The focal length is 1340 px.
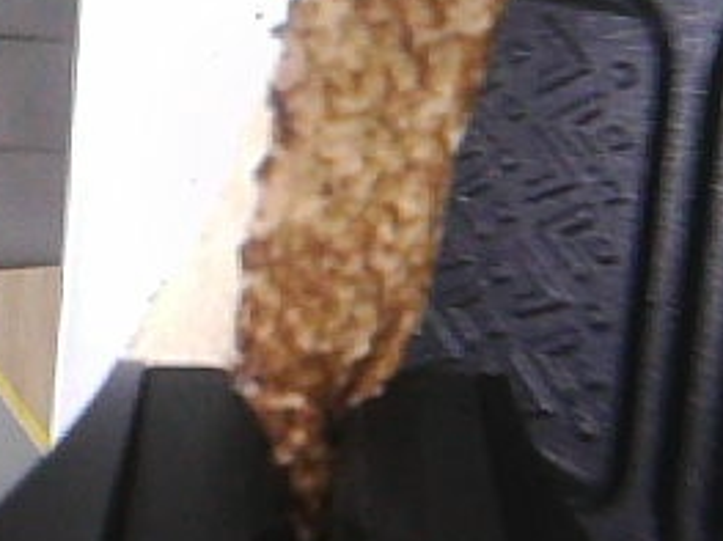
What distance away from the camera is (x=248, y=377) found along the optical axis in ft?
0.361

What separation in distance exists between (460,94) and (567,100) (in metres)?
0.187

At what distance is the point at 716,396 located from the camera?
26.2cm

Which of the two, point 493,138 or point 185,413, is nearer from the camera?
point 185,413

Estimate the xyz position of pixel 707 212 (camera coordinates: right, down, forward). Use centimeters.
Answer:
(6.6, -1.1, 25.9)

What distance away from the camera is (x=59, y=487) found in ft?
0.302

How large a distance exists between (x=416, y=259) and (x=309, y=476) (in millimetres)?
19

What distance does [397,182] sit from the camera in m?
0.107

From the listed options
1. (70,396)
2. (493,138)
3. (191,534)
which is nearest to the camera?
(191,534)

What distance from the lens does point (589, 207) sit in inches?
11.27

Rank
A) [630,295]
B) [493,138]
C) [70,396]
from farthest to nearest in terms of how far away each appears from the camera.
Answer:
[70,396], [493,138], [630,295]

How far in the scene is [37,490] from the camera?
0.301 ft

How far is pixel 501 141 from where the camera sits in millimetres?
310

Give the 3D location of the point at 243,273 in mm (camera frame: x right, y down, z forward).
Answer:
(-10, 0, 111)

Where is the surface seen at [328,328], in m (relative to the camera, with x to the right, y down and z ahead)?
(-0.003, 0.005, 0.108)

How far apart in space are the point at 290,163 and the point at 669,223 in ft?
0.567

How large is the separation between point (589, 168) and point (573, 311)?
3.1 centimetres

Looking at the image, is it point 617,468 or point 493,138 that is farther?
point 493,138

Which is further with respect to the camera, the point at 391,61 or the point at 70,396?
the point at 70,396

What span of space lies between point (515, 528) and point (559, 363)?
0.678ft

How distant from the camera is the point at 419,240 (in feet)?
0.357

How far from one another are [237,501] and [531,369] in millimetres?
213

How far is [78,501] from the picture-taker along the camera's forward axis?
0.091m
